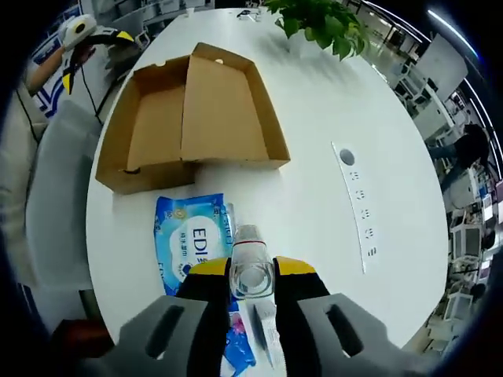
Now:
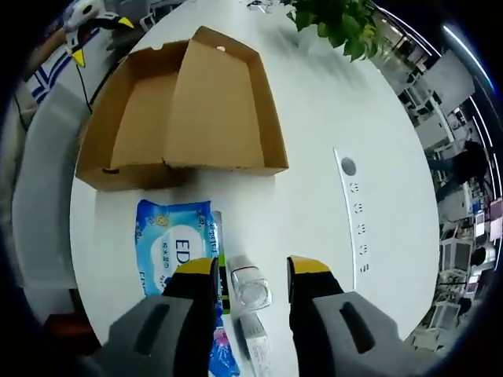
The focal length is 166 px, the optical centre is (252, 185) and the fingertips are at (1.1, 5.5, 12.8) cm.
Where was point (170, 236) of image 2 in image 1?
[188, 227]
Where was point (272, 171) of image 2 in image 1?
[277, 164]
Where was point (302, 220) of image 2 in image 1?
[307, 208]
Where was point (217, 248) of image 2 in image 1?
[231, 234]
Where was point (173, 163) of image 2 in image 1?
[189, 158]
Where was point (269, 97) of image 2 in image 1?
[267, 100]
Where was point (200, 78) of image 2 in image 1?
[205, 89]
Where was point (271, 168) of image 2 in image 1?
[275, 160]
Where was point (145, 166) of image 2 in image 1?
[162, 165]
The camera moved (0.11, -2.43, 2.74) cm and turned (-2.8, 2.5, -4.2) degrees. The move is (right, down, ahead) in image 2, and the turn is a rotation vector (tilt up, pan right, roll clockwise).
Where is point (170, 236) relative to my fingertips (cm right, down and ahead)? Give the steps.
Same point in image 1: (188, 227)
Lens distortion: too large to triangulate
Estimated depth ≈ 18.3 cm
Right of the camera ≈ -10.2 cm
Down from the camera ≈ 6.4 cm
From the fingertips = (right, down, depth) − fingertips = (-10.2, 6.4, 18.3) − (1.1, 5.5, 12.8) = (-11.3, 0.9, 5.5) cm
Is that point where the fingertips would close? no
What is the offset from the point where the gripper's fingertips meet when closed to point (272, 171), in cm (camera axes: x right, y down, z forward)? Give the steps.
Same point in image 1: (277, 164)
Lens distortion: small
Without the rotation = (277, 164) rotated by (2.8, -2.5, 4.2) degrees = (272, 157)
Shift in y = 157 − 171 = -14 px
Pixels from centre = 157 − 185 = -28 px
Depth = (focal length × move down − pixels from centre × move ahead) / shift = (166 × (-2.43) − (-28) × 2.74) / (-14) = (-403.38 − (-76.72)) / (-14) = -326.66 / (-14) = 23.3 cm
Right of the camera = (x − centre x) × depth / focal length = (272 − 252) × 23.3 / 166 = 2.8 cm
Down from the camera = (y − centre y) × depth / focal length = (171 − 185) × 23.3 / 166 = -2.0 cm
From the fingertips = (right, down, depth) − fingertips = (2.8, -2.0, 23.3) − (1.1, 5.5, 12.8) = (1.7, -7.5, 10.5) cm
Is that point where the fingertips would close? no
